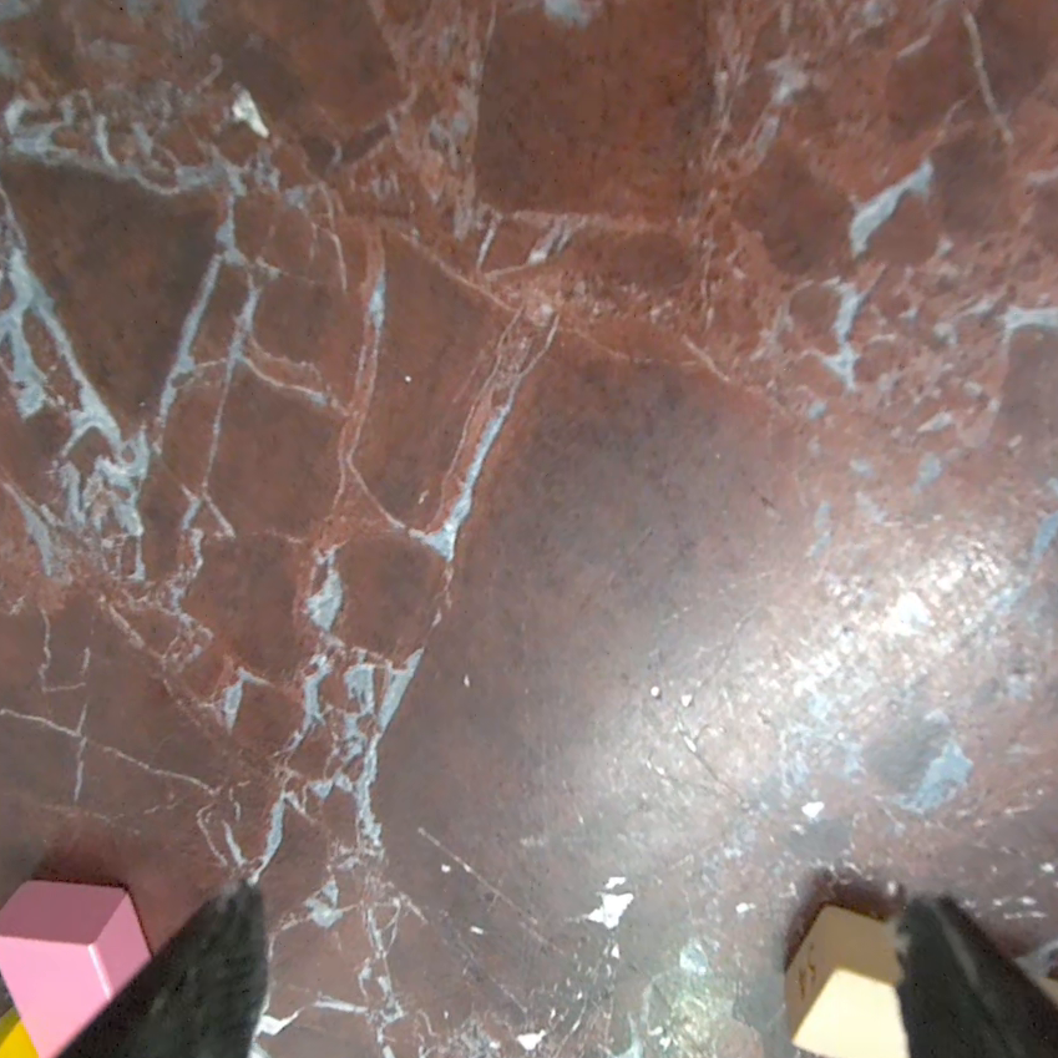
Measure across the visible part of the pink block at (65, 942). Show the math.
Real span ≈ 3.7 cm
Edge pixels: (13, 997), (117, 889)
Apparent span = sqrt((117 - 13)^2 + (997 - 889)^2) = 150 px
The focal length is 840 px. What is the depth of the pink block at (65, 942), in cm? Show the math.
Distance from the camera = focal length * real span / apparent span = 840 * 3.7 / 150 = 20.7 cm
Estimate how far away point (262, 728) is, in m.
0.187
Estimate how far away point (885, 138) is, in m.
0.126
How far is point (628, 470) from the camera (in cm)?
15.2
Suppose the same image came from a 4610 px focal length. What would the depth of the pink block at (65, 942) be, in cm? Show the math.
Distance from the camera = focal length * real span / apparent span = 4610 * 3.7 / 150 = 113.7 cm
